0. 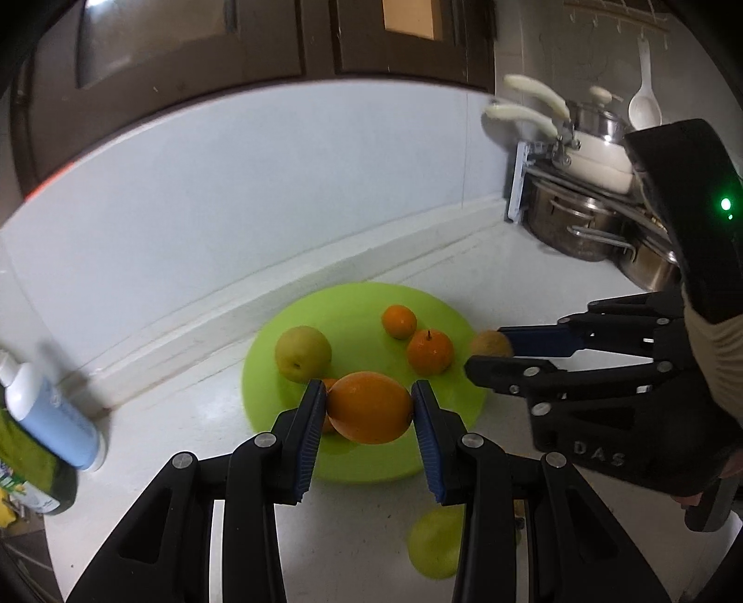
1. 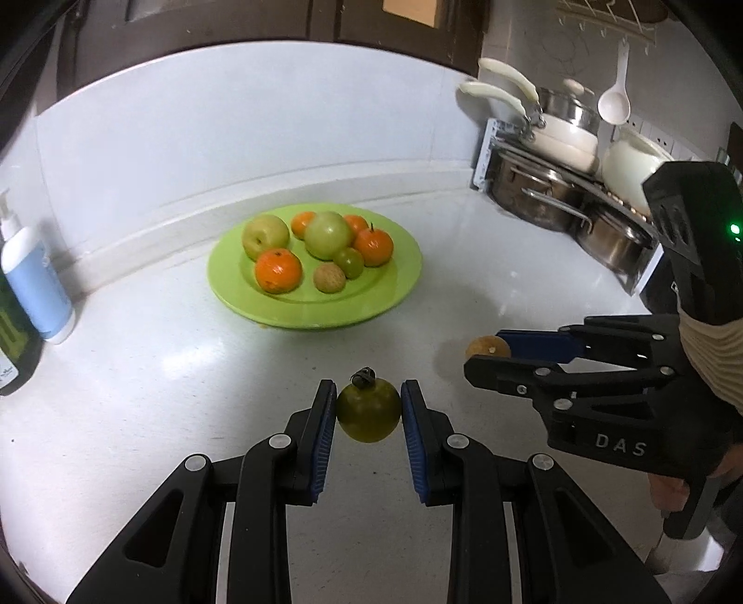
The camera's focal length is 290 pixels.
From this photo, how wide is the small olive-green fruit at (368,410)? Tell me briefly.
Roughly 2.7 centimeters.
